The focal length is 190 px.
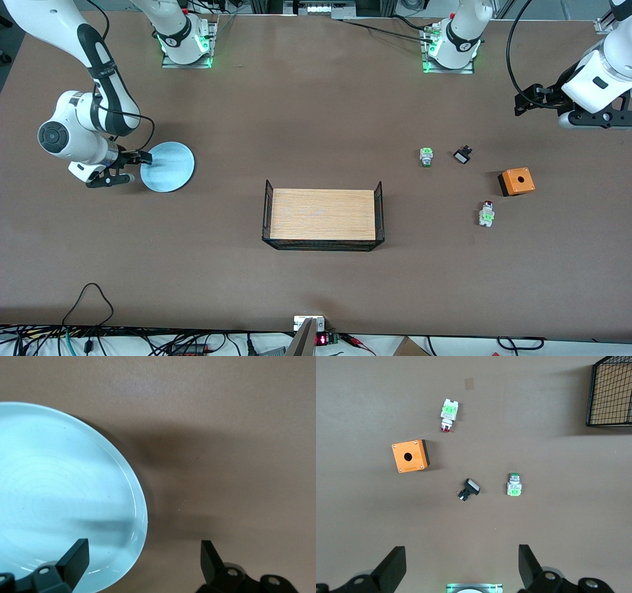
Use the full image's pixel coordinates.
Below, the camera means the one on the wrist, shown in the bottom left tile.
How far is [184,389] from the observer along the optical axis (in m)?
0.15

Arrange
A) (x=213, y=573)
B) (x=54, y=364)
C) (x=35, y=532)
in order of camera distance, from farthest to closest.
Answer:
(x=35, y=532), (x=54, y=364), (x=213, y=573)

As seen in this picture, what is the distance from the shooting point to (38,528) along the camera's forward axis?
18.2 centimetres

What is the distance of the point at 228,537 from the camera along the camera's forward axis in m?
0.19

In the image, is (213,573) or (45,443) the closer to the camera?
(213,573)

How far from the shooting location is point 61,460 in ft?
0.53

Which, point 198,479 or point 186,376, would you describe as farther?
point 198,479

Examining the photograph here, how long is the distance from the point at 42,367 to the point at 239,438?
0.16 metres

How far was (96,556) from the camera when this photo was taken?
191 millimetres

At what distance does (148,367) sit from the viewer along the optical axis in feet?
0.47

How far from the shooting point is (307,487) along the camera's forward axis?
17.2 centimetres

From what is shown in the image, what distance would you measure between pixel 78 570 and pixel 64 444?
9.8 cm

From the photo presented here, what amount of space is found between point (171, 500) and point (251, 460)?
7.7 centimetres

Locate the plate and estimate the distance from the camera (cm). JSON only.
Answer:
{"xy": [59, 499], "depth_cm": 17.4}

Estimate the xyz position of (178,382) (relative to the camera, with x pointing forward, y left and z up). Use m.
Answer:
(0.146, -0.015, 0.072)

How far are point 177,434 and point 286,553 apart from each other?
0.17 metres

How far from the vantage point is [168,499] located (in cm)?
17.5

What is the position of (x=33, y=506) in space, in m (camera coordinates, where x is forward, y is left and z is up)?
(0.176, 0.116, -0.029)
